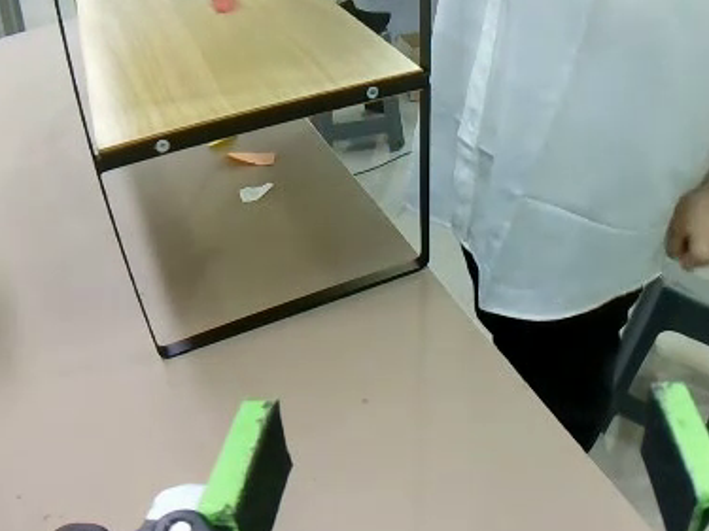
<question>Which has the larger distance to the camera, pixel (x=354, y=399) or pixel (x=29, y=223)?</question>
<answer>Pixel (x=29, y=223) is deeper.</answer>
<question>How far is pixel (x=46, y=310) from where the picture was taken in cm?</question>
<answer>The camera is 50.3 centimeters from pixel (x=46, y=310).</answer>
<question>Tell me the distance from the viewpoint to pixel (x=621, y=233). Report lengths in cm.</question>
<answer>That's 56.7 centimeters.</answer>
